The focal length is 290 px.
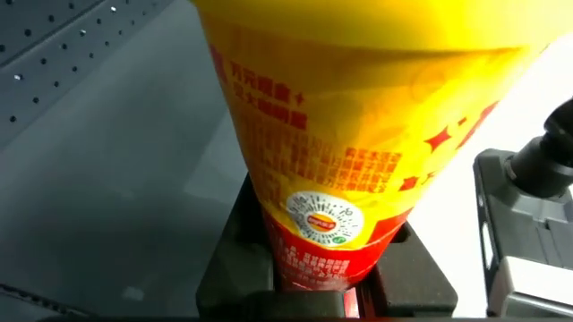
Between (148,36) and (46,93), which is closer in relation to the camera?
(46,93)

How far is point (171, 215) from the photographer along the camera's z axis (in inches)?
9.05

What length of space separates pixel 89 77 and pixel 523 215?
614 mm

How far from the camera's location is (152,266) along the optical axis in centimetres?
20.7

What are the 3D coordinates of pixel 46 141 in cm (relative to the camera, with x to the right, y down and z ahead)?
(-20.6, -2.2, 25.2)

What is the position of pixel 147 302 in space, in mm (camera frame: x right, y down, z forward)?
(-91, 89, 193)

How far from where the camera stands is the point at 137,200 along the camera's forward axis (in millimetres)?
232

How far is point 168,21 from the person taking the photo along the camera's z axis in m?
0.389

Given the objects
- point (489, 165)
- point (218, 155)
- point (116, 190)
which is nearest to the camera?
point (116, 190)

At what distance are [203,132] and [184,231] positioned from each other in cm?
10.0

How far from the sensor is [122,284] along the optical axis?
7.74 inches

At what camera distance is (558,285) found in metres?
0.385

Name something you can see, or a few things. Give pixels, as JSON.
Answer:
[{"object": "upright can", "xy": [359, 134]}]

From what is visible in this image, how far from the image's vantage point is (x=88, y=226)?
0.704 feet

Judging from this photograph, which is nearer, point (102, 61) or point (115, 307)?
point (115, 307)

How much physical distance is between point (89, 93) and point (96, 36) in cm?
7.0

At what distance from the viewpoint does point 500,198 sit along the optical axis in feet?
1.552

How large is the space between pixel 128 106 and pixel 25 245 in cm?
14.5
